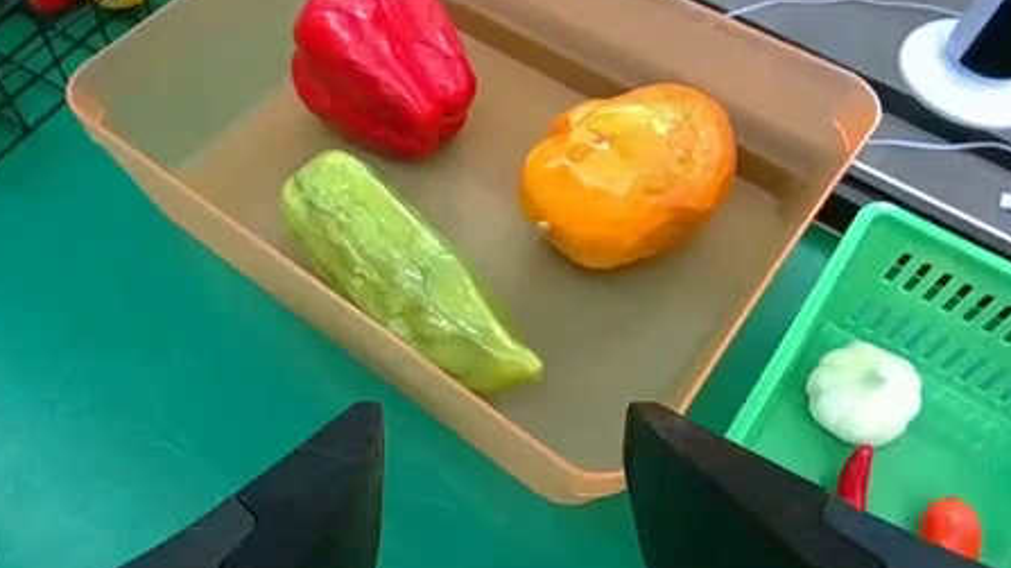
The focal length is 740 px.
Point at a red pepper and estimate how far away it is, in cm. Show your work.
Location: (385, 62)
Opposite edges: (309, 110), (453, 24)
Apparent span = sqrt((453 - 309)^2 + (110 - 24)^2) = 168 px
Real span: about 7.2 cm
Distance = focal length * real span / apparent span = 740 * 7.2 / 168 = 31.7 cm
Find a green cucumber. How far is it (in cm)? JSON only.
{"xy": [408, 272], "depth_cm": 25.5}
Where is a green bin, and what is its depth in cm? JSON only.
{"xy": [1000, 403], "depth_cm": 26.4}
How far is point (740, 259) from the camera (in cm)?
30.4
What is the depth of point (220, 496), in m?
0.267
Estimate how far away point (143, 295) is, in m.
0.310
